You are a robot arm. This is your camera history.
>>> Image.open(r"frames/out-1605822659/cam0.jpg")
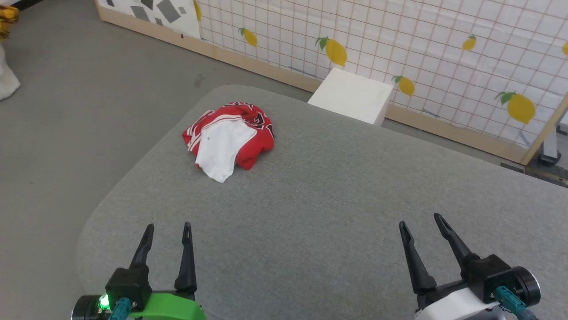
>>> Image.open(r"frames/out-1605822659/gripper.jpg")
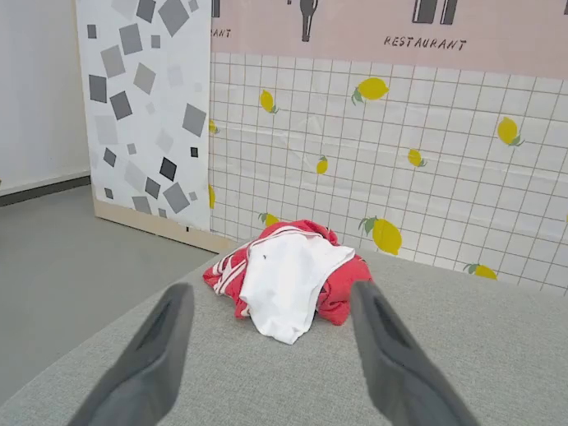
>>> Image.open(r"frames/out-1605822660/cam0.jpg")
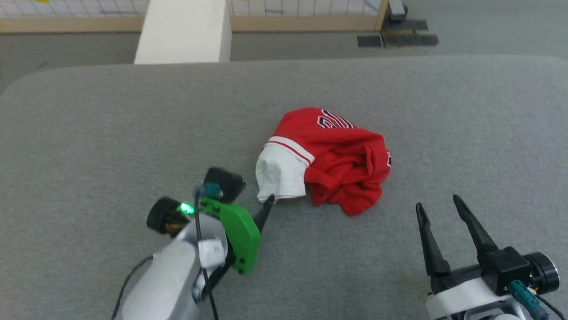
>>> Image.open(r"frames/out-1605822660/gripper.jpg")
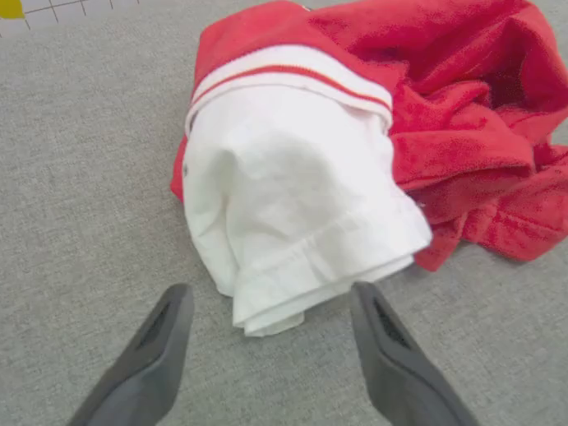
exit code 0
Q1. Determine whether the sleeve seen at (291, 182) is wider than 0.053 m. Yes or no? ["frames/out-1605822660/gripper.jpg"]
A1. yes

